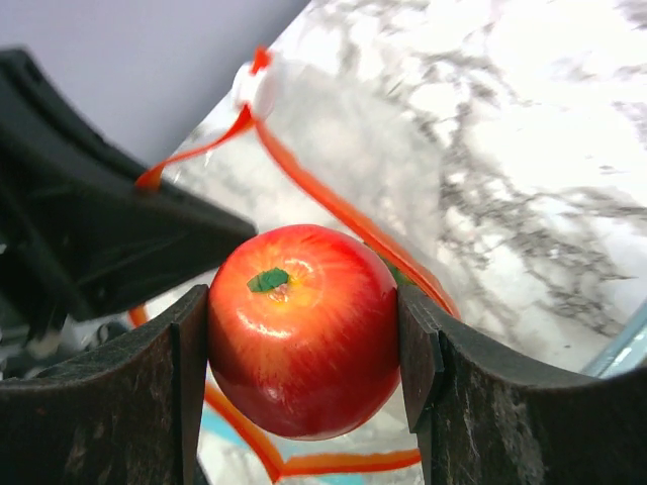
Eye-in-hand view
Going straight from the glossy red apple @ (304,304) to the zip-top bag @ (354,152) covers 35 centimeters.
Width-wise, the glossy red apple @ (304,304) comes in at 6 centimeters.
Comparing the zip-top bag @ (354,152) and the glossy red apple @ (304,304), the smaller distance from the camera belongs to the glossy red apple.
